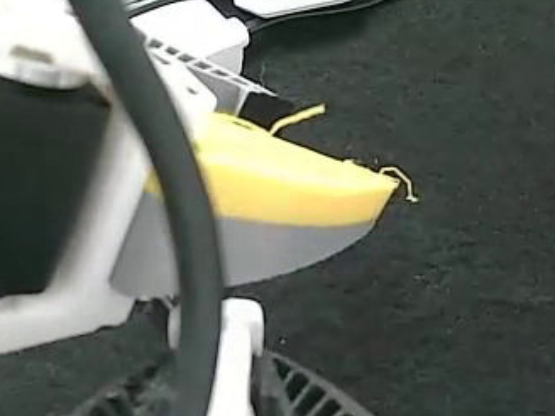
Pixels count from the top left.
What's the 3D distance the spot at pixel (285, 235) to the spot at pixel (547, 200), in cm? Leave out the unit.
15.9
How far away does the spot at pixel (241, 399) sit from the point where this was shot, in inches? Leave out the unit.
4.7
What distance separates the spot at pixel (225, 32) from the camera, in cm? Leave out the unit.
26.4
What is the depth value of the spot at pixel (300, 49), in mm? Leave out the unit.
294
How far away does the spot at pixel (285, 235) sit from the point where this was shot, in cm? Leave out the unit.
12.2
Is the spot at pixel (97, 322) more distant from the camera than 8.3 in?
No.
